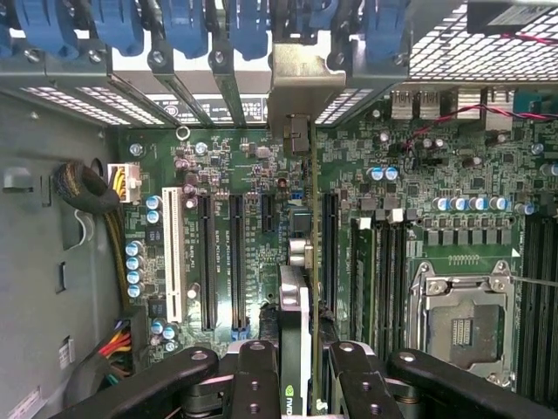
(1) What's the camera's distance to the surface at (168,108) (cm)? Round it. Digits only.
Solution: 17
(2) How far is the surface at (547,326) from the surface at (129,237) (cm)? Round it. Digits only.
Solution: 30
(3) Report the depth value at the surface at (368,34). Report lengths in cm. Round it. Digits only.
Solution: 11
